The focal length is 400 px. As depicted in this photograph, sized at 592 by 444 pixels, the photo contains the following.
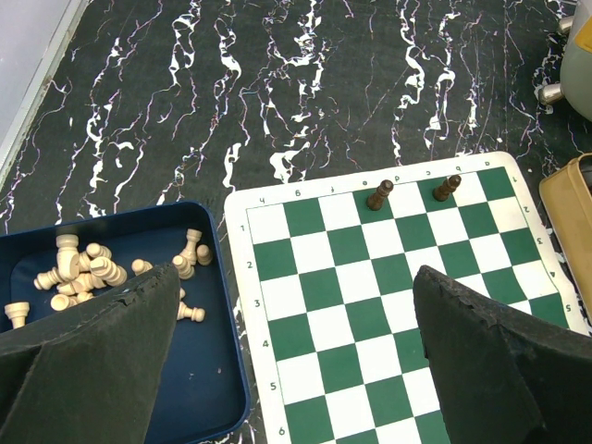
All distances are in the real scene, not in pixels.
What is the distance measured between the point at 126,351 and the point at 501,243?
0.408m

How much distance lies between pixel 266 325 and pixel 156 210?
140 mm

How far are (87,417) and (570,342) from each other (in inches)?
3.95

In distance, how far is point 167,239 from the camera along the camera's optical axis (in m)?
0.378

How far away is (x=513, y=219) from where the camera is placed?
16.87 inches

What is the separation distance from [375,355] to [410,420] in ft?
0.204

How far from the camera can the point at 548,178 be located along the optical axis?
434 mm

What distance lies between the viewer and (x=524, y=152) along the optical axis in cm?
46.2

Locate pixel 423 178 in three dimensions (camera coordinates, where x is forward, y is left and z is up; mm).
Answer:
(433, -138, 48)

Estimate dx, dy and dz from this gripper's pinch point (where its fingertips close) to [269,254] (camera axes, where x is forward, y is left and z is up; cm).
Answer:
(23.6, 2.5, -1.2)

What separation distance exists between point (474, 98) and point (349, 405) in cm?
37.8

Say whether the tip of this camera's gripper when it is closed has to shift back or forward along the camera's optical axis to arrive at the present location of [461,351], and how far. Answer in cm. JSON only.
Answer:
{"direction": "back", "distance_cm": 4.6}

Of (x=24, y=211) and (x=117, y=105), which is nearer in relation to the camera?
(x=24, y=211)

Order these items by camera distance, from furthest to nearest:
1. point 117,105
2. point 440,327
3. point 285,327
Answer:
point 117,105 → point 285,327 → point 440,327

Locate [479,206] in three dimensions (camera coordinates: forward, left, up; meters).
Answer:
(0.429, -0.199, 0.016)

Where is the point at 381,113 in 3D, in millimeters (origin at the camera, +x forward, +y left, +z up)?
(458, -98, 124)

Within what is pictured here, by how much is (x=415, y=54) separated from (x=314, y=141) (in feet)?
0.609

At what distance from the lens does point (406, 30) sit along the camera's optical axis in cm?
50.6

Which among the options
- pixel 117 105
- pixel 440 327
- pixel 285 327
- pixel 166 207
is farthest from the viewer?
pixel 117 105

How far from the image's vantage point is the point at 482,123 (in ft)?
1.539

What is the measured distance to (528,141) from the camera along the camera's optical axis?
18.41 inches

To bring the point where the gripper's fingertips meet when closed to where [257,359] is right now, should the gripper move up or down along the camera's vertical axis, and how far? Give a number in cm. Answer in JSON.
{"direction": "down", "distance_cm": 10.2}

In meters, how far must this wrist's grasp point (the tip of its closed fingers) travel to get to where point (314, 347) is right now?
0.232

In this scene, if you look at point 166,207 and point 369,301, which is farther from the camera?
point 369,301

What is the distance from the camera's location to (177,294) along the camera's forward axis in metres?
0.146

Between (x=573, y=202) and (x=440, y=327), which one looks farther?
(x=573, y=202)

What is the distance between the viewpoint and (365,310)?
1.237 feet
